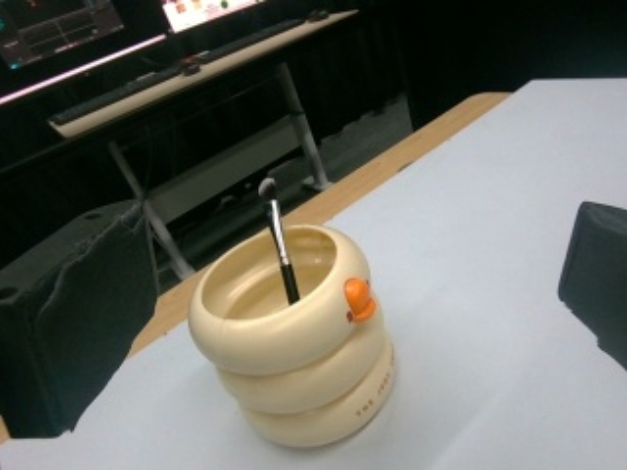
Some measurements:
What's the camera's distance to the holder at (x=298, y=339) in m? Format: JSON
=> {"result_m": 0.201}
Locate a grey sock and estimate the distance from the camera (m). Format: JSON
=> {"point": null, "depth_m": null}
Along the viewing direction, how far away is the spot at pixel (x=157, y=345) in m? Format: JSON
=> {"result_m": 0.375}
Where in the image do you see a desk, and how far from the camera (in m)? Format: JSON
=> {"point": [206, 77], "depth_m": 1.139}
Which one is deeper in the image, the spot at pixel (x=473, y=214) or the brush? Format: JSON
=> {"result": "spot at pixel (x=473, y=214)"}
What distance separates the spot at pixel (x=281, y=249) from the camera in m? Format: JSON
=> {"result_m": 0.256}
